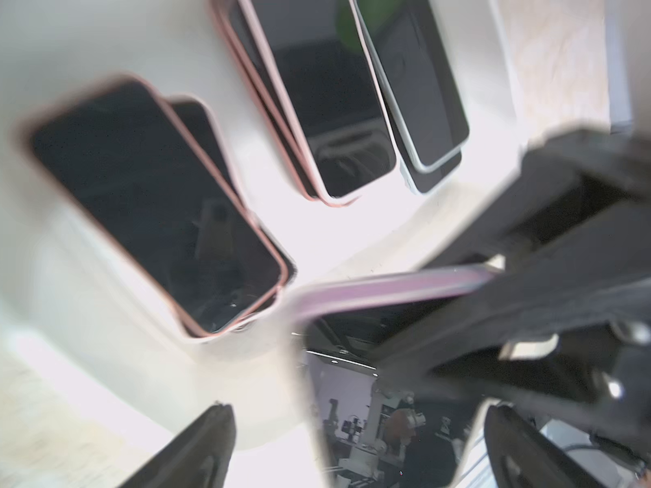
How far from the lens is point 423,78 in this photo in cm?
24.2

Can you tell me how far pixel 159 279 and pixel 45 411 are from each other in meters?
0.116

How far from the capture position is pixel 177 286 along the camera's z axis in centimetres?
18.8

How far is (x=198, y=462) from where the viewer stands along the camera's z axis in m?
0.076

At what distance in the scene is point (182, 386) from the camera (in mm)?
221

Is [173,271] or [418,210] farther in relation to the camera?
[418,210]

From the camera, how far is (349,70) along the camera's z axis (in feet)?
0.683

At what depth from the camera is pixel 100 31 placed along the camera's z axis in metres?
0.186

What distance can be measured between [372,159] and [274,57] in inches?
3.71

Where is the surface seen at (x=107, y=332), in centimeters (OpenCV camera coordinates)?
(-15.0, 5.8, 20.3)

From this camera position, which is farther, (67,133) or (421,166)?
(421,166)

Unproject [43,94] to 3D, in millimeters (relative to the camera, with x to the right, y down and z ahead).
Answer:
(-166, -83, 185)

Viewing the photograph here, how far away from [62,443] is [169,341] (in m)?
0.088

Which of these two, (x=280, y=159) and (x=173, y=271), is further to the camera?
(x=280, y=159)

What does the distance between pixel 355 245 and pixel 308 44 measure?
153 mm

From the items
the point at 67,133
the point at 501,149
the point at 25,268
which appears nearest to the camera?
the point at 67,133

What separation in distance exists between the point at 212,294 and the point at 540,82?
47.2cm

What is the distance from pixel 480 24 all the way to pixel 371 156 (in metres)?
0.134

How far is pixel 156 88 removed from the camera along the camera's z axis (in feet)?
0.673

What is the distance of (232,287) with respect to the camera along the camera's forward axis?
200 millimetres

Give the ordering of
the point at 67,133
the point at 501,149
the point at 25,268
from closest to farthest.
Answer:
the point at 67,133 → the point at 25,268 → the point at 501,149

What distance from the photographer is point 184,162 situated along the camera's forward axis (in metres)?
0.185

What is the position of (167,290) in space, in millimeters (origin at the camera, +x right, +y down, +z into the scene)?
(-100, 29, 186)
